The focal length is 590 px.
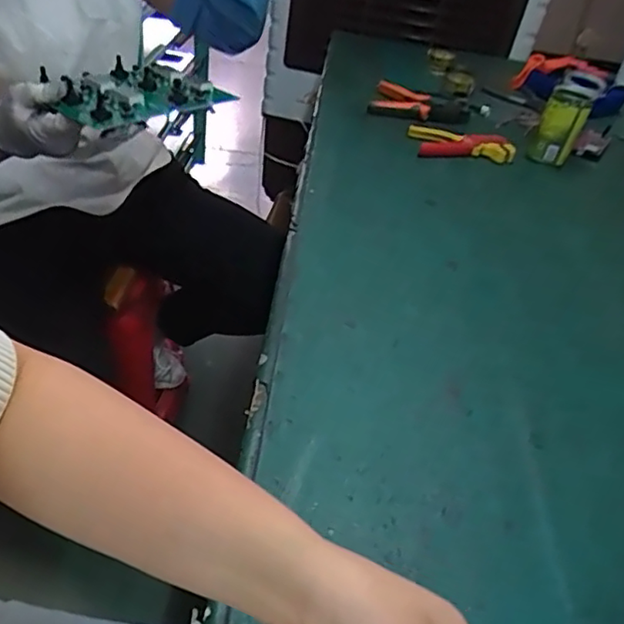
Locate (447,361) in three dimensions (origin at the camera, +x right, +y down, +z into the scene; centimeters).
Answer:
(13.5, 5.1, 60.7)

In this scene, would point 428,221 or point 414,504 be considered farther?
point 428,221

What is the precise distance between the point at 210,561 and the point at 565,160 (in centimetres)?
95.4

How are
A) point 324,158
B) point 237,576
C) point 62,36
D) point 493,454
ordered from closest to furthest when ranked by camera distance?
point 237,576, point 493,454, point 62,36, point 324,158

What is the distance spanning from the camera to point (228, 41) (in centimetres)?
94.3

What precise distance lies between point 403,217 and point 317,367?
14.09 inches

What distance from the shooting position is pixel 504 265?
769 mm

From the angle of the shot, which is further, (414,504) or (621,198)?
(621,198)

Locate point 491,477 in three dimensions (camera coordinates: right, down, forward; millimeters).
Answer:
(148, 138, 496)

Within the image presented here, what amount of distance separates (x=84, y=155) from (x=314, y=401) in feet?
1.956

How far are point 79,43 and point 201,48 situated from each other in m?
1.232

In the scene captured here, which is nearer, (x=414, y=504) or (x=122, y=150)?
(x=414, y=504)

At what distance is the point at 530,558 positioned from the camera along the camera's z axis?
44.2 cm

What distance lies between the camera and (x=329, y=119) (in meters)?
1.111

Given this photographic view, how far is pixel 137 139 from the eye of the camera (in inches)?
38.60

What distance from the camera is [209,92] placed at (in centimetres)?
73.1

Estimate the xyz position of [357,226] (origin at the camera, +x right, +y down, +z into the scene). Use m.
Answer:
(0.061, -0.114, 0.830)

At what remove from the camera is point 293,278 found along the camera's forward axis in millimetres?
684

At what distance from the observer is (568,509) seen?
19.07 inches

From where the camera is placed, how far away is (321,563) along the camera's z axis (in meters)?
0.270

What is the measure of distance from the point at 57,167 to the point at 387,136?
1.778 ft

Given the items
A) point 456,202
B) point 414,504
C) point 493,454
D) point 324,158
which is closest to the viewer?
point 414,504

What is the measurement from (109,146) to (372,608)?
82.4 cm
